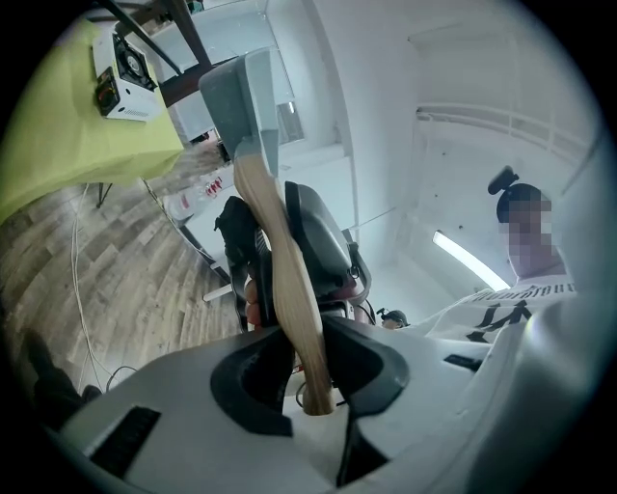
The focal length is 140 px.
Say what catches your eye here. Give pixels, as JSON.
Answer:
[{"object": "pan", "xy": [245, 91]}, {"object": "handle", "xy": [286, 281]}]

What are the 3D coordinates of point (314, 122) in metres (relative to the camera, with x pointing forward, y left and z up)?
(2.858, -0.152, 3.015)

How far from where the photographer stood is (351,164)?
1.747 meters

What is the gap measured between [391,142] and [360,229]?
4.753ft

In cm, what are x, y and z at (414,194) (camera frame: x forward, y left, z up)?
(218.6, -189.2, 94.7)

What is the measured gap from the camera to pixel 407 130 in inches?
62.27

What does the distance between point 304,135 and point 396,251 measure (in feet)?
11.790

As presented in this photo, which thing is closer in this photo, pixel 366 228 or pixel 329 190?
pixel 329 190

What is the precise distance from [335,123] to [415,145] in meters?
2.139

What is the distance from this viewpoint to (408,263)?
3.056 m

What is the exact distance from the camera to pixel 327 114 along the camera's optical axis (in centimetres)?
274.3

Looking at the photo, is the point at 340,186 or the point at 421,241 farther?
the point at 421,241

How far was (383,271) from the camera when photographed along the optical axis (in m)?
3.276

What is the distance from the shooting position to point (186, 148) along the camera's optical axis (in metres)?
2.108

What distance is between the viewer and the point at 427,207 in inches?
82.04

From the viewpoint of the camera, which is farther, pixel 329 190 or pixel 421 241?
pixel 421 241

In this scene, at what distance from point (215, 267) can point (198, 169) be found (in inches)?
90.49

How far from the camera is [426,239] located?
233.3 centimetres
